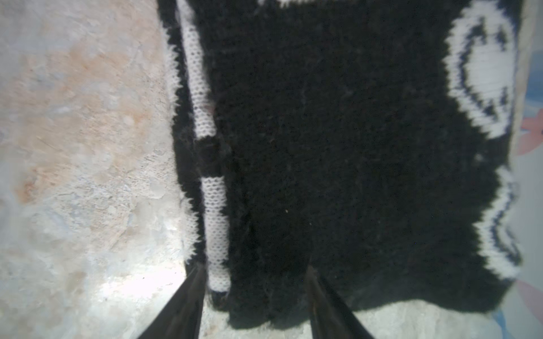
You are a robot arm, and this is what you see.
pixel column 412, row 153 distance to camera (cm) ... 11.0
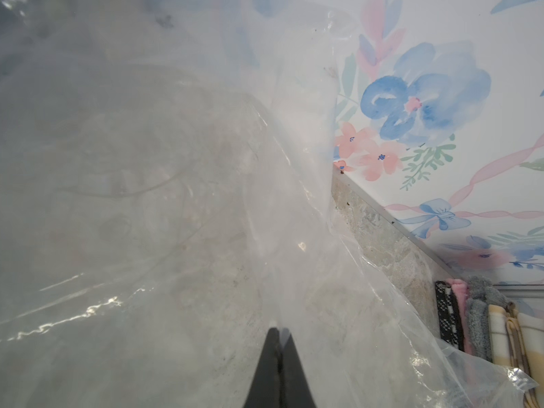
the folded cloths near column 452, row 318 distance to camera (cm) ... 49.9
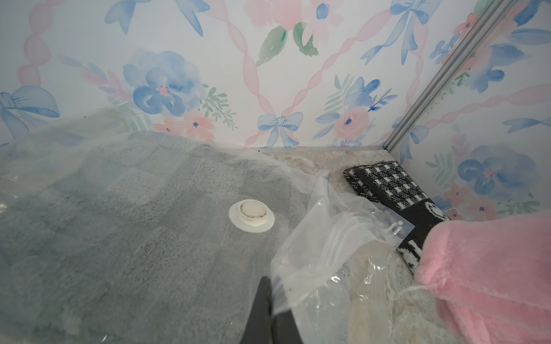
the grey blanket near column 134, row 223 distance to camera (cm) ... 20.1
